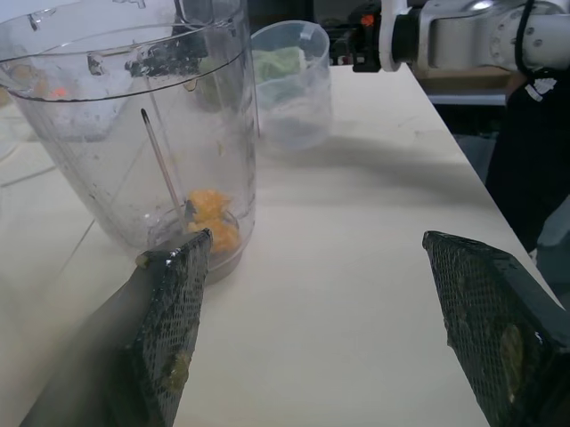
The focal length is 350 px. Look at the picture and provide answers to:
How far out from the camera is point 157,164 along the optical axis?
0.571 ft

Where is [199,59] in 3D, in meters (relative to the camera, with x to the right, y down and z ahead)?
(-0.038, -0.070, 0.156)

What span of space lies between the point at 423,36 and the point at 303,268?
0.24 m

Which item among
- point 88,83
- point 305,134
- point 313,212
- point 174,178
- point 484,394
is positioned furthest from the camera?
point 305,134

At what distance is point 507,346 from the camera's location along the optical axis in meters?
0.06

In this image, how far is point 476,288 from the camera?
0.243ft

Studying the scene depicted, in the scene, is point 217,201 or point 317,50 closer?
point 217,201

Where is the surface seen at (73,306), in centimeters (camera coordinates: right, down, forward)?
(-16.0, 7.0, 26.4)

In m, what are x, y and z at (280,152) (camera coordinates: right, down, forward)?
(-0.004, -0.073, 0.409)

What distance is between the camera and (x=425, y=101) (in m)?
0.50

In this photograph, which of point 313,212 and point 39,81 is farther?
point 313,212

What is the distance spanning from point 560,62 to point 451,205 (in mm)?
146

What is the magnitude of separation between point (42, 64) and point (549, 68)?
373mm

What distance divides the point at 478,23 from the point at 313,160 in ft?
0.64

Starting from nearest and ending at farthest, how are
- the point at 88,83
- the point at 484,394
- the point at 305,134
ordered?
1. the point at 484,394
2. the point at 88,83
3. the point at 305,134

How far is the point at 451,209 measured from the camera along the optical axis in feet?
1.03

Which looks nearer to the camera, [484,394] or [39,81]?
[484,394]

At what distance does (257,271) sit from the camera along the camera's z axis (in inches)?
10.91

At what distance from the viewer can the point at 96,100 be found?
0.14 m

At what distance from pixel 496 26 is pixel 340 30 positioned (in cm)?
14.0

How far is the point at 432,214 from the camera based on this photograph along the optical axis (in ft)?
1.02

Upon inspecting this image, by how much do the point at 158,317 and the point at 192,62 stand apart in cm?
12.7

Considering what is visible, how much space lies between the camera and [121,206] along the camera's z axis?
188 mm
